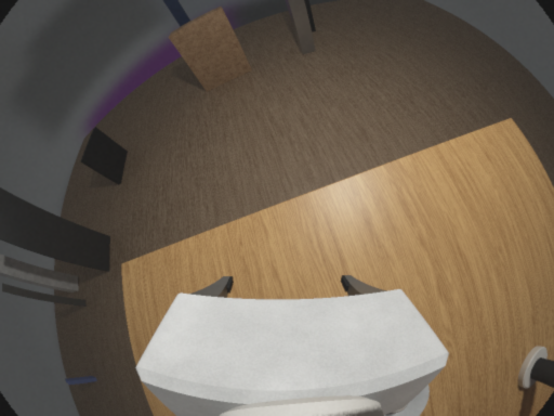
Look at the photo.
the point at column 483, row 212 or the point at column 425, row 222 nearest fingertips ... The point at column 425, row 222.
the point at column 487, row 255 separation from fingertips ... 35 cm.
